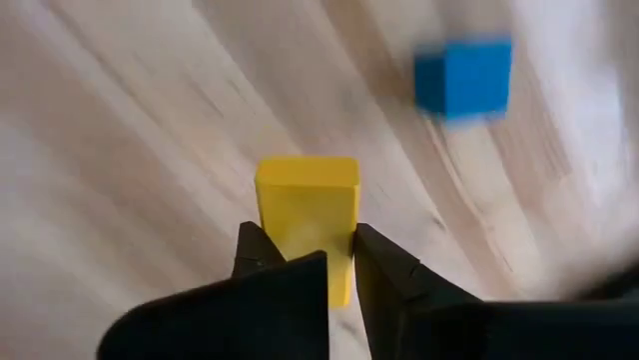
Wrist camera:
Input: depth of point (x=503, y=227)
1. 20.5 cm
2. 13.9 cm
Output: 1
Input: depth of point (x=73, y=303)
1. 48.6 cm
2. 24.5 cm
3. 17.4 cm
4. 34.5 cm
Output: 3
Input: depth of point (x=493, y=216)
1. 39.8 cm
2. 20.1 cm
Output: 2
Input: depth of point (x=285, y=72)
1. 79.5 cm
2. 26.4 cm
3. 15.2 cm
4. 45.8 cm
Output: 3
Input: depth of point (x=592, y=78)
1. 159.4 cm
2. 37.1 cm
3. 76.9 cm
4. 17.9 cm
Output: 4
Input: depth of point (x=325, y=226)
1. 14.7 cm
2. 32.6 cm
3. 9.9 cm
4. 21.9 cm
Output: 3
